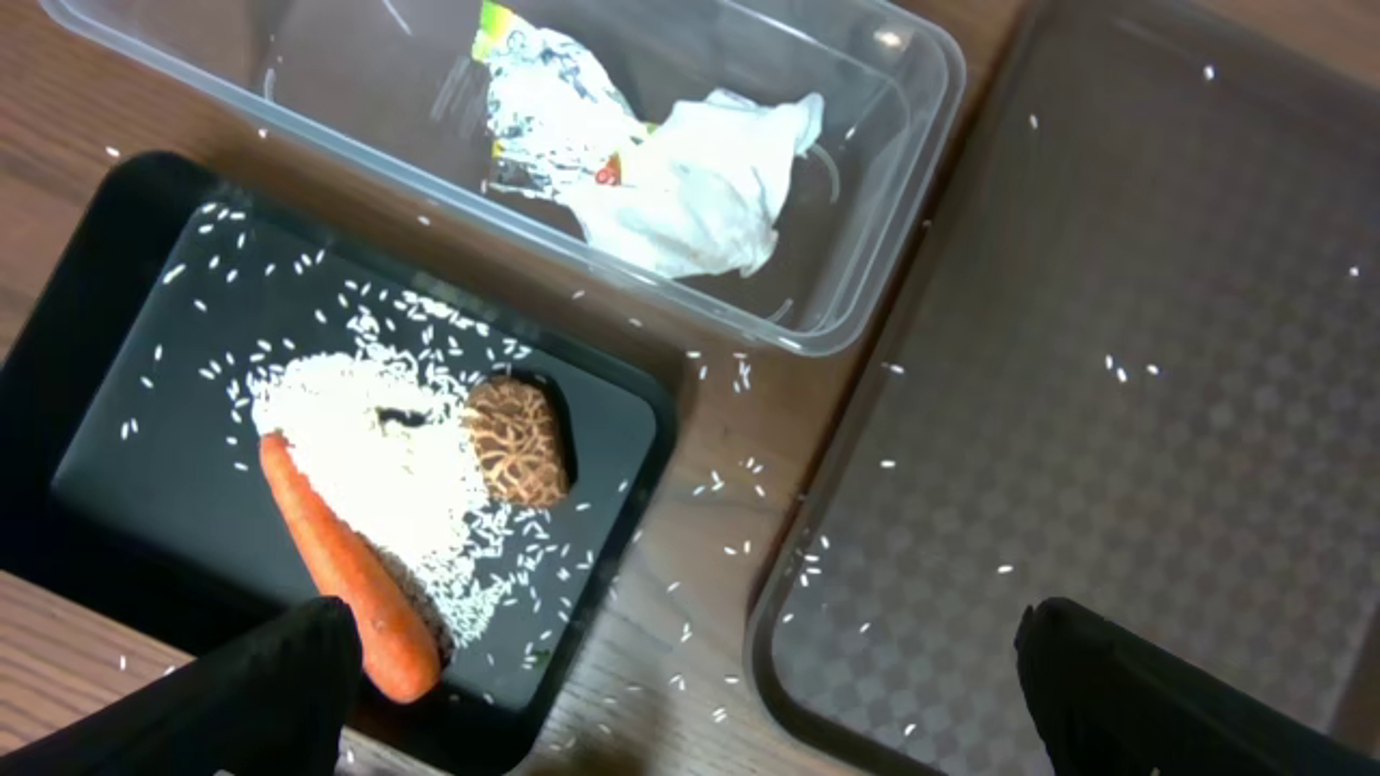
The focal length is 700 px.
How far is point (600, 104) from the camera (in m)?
0.318
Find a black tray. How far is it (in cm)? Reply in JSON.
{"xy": [145, 531], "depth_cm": 32.9}
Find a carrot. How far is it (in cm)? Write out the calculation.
Position in the image: (352, 578)
Edge pixels: (267, 435), (421, 692)
Apparent span = √((421 − 267)² + (692 − 435)²) = 300 px
Actual span ≈ 14.1 cm
Depth = focal length × actual span ÷ apparent span = 700 × 14.1 ÷ 300 = 32.9 cm
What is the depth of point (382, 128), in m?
0.341
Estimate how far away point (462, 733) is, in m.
0.320
